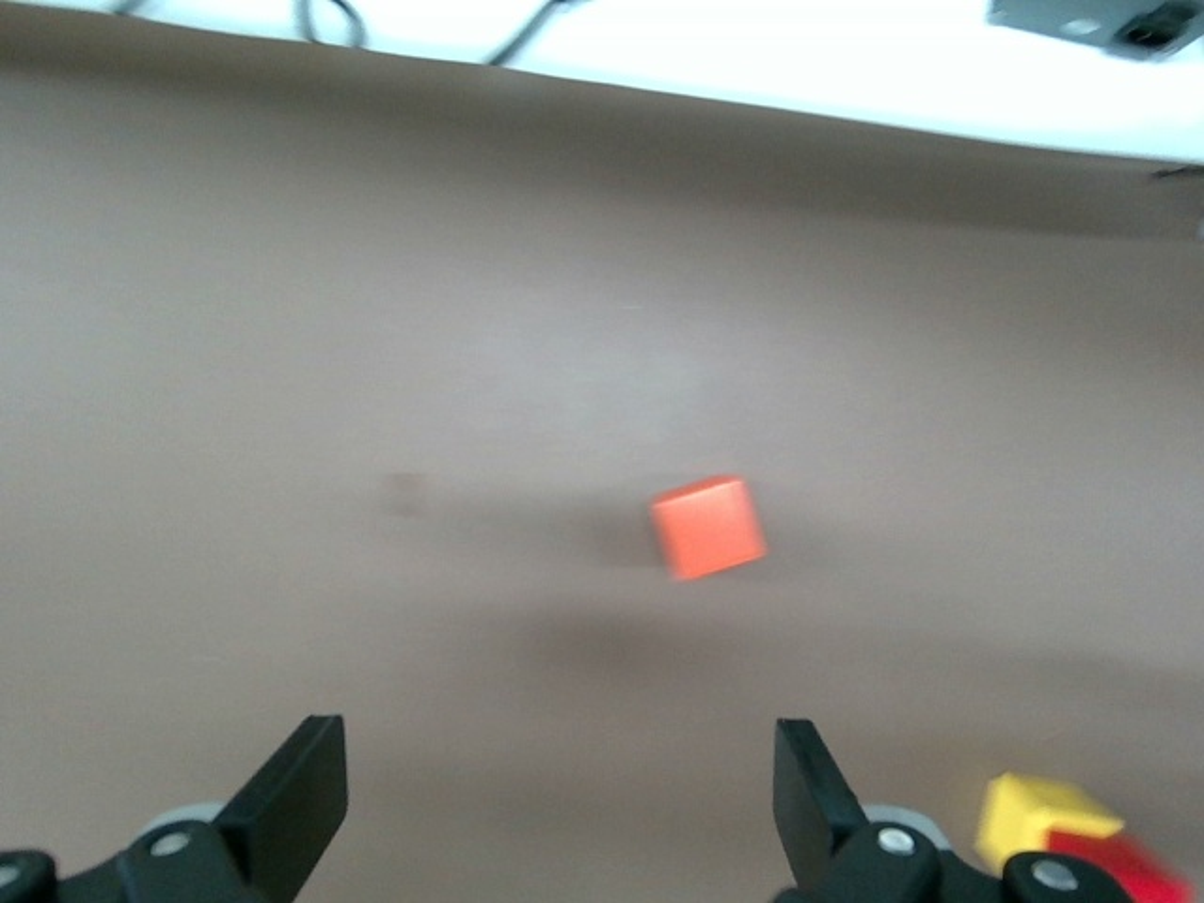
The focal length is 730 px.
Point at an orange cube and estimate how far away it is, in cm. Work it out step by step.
Pixel: (708, 527)
Edges: (661, 541), (755, 511)
Apparent size = √((755 − 661)² + (541 − 511)²) = 99 px
Real size ≈ 5.7 cm
Depth = focal length × real size ÷ apparent size = 730 × 5.7 ÷ 99 = 42.0 cm
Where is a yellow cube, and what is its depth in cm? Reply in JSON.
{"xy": [1026, 807], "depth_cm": 43.7}
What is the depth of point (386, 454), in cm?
47.1
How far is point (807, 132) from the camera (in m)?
0.456
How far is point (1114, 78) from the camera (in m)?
0.449
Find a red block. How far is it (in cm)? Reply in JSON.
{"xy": [1118, 855], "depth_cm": 42.1}
